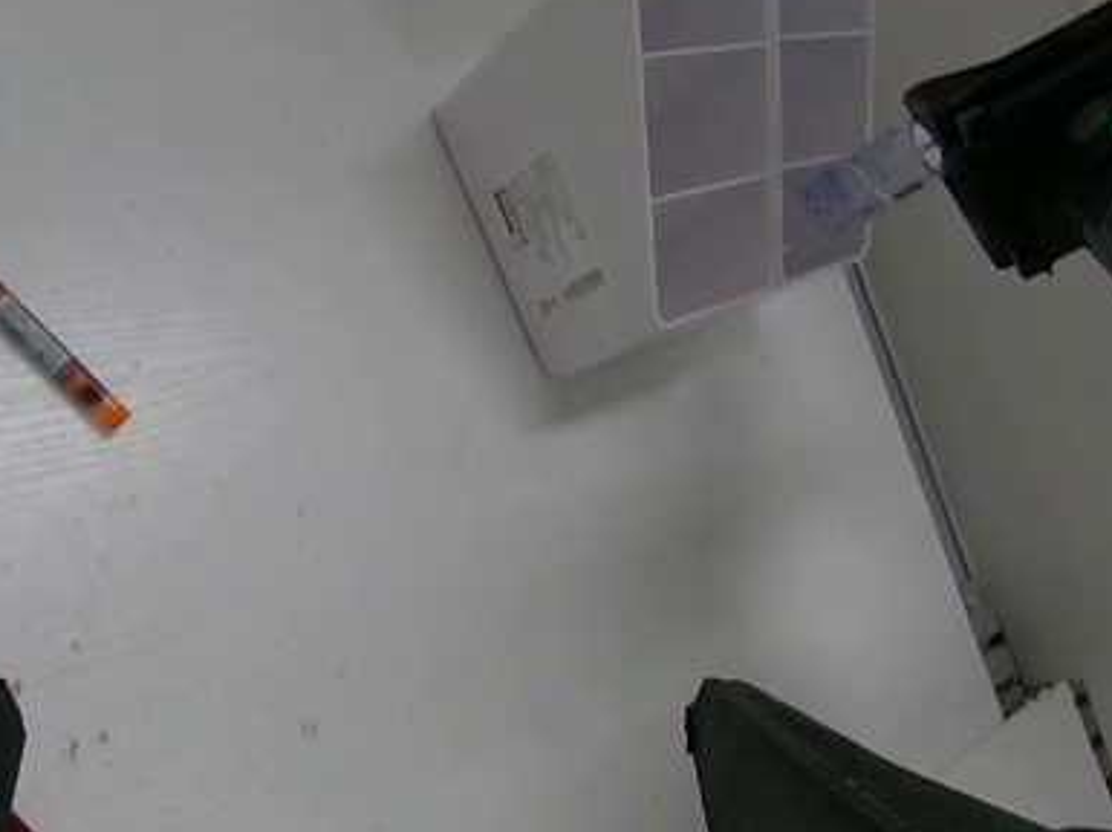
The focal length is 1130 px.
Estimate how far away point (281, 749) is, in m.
0.41
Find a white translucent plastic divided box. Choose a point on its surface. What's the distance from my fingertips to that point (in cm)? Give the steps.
Where the fingertips would meet: at (353, 703), depth ≈ 14.9 cm
White translucent plastic divided box: at (636, 137), depth ≈ 44.6 cm
Forward = object depth - fingertip depth = 44.6 - 14.9 = 29.7 cm
Right of the fingertips ≈ 10.0 cm
Down from the fingertips ≈ -19.2 cm
Straight-line distance = sqrt(forward^2 + right^2 + down^2) = sqrt(29.7^2 + 10.0^2 + (-19.2)^2) = 36.8 cm
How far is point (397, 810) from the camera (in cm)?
43.2
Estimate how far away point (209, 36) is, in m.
0.46
